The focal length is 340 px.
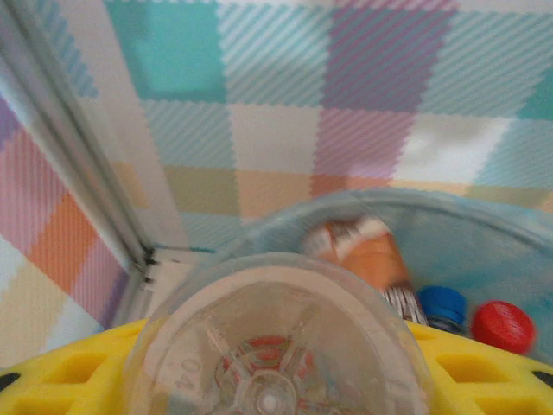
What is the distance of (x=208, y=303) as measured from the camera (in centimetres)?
8.1

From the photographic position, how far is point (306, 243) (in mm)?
216

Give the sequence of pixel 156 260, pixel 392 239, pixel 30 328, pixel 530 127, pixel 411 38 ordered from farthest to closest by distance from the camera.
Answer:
1. pixel 156 260
2. pixel 30 328
3. pixel 530 127
4. pixel 411 38
5. pixel 392 239

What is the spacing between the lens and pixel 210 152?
37.0cm

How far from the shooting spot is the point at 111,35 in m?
0.28

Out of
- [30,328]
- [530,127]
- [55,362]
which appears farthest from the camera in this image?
[30,328]

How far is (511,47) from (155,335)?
0.32 metres

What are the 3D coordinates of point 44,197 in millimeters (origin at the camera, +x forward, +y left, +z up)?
(339, 229, 11)

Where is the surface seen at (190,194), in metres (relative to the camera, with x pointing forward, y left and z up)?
(0.430, 0.103, 0.017)

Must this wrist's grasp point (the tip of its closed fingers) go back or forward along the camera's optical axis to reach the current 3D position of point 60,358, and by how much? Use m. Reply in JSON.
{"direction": "back", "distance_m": 0.023}

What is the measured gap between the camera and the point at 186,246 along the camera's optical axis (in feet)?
1.73

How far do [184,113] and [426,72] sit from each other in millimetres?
222

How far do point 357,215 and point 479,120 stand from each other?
0.604 feet

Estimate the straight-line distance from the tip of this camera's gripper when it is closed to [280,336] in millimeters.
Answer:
13

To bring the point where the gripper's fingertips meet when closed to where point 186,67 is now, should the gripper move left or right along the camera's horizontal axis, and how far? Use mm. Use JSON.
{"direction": "left", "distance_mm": 75}

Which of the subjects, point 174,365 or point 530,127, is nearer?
point 174,365

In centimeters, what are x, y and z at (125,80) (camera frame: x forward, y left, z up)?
(31.0, 13.4, 11.8)

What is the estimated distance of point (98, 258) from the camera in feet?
1.45

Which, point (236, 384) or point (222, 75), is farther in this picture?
point (222, 75)

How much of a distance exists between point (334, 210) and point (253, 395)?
0.15 metres

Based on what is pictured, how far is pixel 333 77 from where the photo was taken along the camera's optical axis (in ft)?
0.95

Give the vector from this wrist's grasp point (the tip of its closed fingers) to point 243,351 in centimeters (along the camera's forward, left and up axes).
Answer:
(-1.3, 0.7, 0.2)

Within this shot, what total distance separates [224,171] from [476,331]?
28.5 centimetres

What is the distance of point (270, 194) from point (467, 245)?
0.25 metres

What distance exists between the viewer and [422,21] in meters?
0.25

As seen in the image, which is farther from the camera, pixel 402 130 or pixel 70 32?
pixel 402 130

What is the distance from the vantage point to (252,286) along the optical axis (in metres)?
0.08
